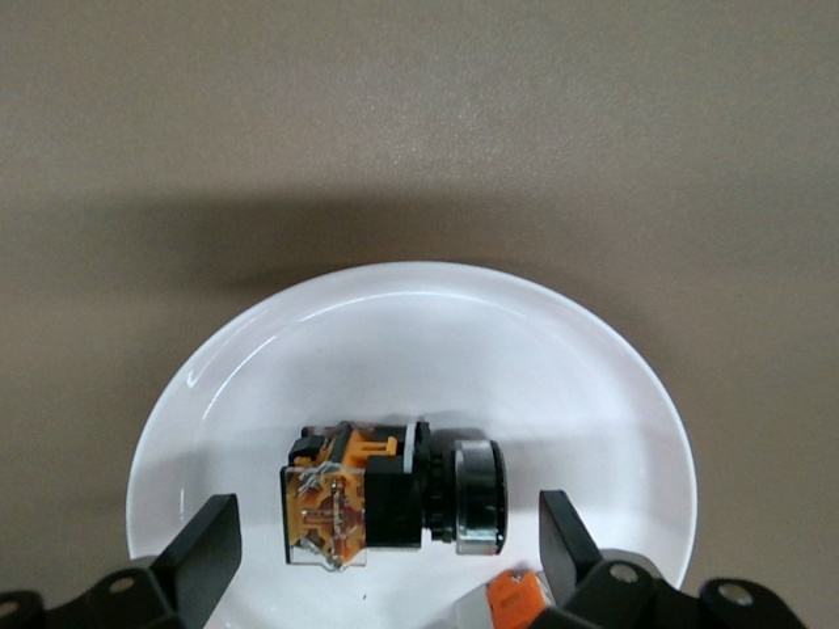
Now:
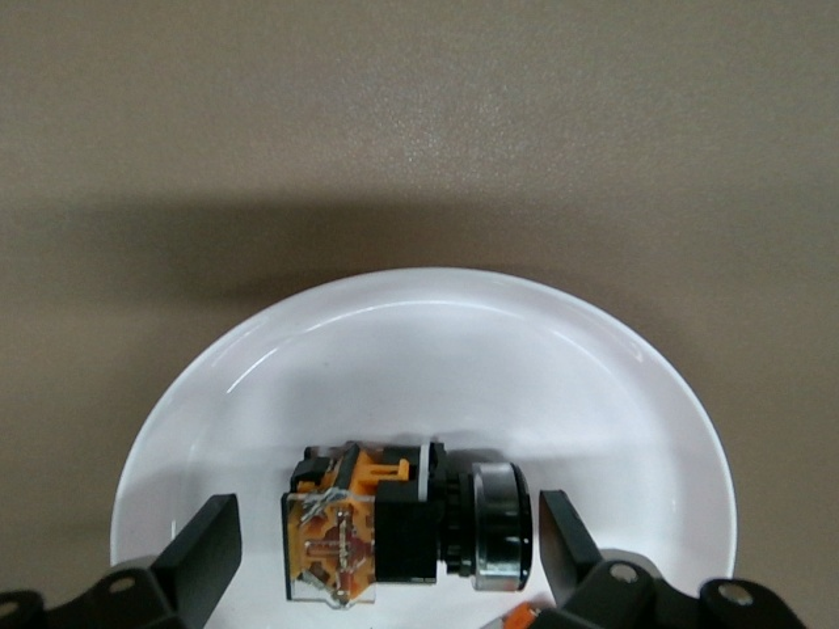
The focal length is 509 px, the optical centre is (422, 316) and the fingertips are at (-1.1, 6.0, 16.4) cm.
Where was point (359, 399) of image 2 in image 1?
[351, 382]
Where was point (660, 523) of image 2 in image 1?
[630, 496]
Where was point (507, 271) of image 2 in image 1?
[486, 265]
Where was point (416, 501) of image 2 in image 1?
[402, 473]
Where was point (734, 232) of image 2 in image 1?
[695, 227]
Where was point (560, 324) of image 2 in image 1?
[536, 313]
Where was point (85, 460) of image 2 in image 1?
[101, 441]
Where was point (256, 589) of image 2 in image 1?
[257, 556]
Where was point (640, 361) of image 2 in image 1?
[609, 347]
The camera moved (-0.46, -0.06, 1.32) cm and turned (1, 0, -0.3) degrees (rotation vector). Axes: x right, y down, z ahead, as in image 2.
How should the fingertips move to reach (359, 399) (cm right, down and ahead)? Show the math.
Same point in image 1: (351, 382)
Lens distortion: small
Corrected for the turn = (351, 382) rotated by (-1, 0, 0.3) degrees = (350, 391)
Shift in x = 350 − 359 = -9 px, too small to triangulate
Depth by eye ≈ 15.1 cm
Right of the camera = (x − centre x) × depth ÷ focal length = (359 − 422) × 15.1 ÷ 509 = -1.9 cm
Down from the camera = (y − centre y) × depth ÷ focal length = (399 − 316) × 15.1 ÷ 509 = 2.5 cm
Offset = (right, down, depth) − fingertips = (-1.9, 2.5, 15.1) − (-1.1, 6.0, 16.4) = (-0.8, -3.5, -1.3) cm
If I closed now, would that point be between the fingertips? no
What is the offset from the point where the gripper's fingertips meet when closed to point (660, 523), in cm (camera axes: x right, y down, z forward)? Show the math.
Same point in image 1: (630, 496)
Lens distortion: small
Corrected for the turn = (630, 496) rotated by (-1, 0, 0.3) degrees = (630, 507)
Shift in x = 630 − 660 = -30 px
Pixels from centre = 630 − 422 = 208 px
Depth = (focal length × move right − pixels from centre × move ahead) ÷ shift = (509 × (-0.46) − 208 × 1.32) ÷ (-30) = (-234.14 − 274.56) ÷ (-30) = -508.7 ÷ (-30) = 17.0 cm
Right of the camera = (x − centre x) × depth ÷ focal length = (660 − 422) × 17.0 ÷ 509 = 7.9 cm
Down from the camera = (y − centre y) × depth ÷ focal length = (523 − 316) × 17.0 ÷ 509 = 6.9 cm
Offset = (right, down, depth) − fingertips = (7.9, 6.9, 17.0) − (-1.1, 6.0, 16.4) = (9.0, 0.9, 0.6) cm
If I closed now, would that point be between the fingertips? no
